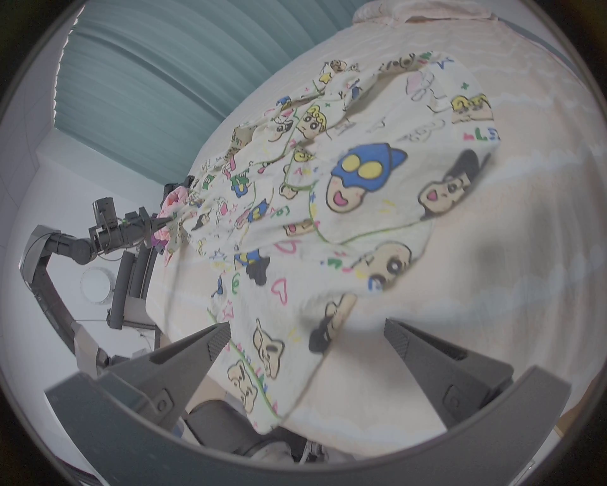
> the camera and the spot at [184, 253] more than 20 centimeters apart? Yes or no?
Yes
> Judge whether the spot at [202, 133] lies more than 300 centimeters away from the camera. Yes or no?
No
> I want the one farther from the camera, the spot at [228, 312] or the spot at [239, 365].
spot at [228, 312]
